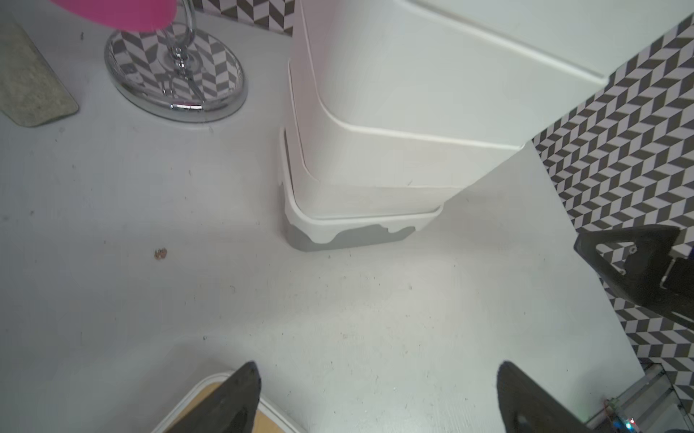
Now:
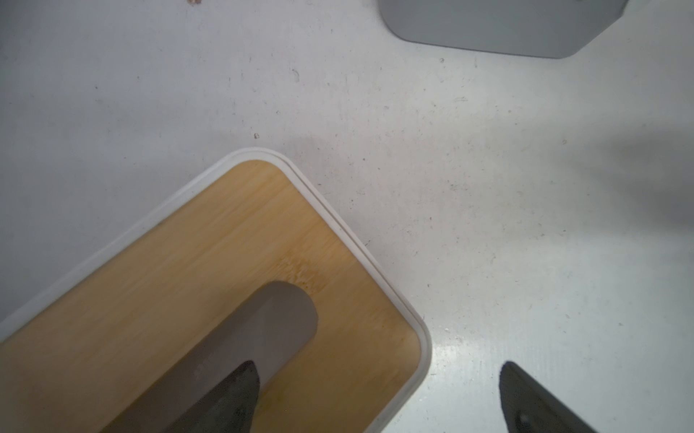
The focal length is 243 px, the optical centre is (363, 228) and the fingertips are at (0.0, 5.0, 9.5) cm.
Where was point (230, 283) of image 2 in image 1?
out of view
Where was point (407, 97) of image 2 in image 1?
[309, 285]
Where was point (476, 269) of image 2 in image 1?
[366, 389]
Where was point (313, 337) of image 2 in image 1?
out of view
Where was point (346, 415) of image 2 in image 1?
out of view
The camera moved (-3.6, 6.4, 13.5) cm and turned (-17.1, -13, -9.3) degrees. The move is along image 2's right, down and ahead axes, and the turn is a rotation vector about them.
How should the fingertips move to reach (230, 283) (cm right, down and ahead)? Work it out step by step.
Same point in image 1: out of view, so can't triangulate
Estimated depth ≈ 11.7 cm
Right of the camera ≈ -6.5 cm
Down from the camera ≈ 2.5 cm
From the fingertips = (right, down, depth) - fingertips = (-6.5, 2.5, 11.7) - (0.0, 5.0, 9.5) = (-6.5, -2.5, 2.2) cm
Between the fingers? no
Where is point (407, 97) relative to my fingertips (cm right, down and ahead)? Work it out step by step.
Same point in image 1: (309, 285)
Lens distortion: small, but non-square pixels can throw off triangulation
Estimated depth ≈ 19.6 cm
Right of the camera ≈ 3.6 cm
Down from the camera ≈ -9.9 cm
From the fingertips = (right, down, depth) - fingertips = (3.6, -9.9, 19.6) - (0.0, 5.0, 9.5) = (3.6, -14.9, 10.1) cm
Between the fingers? no
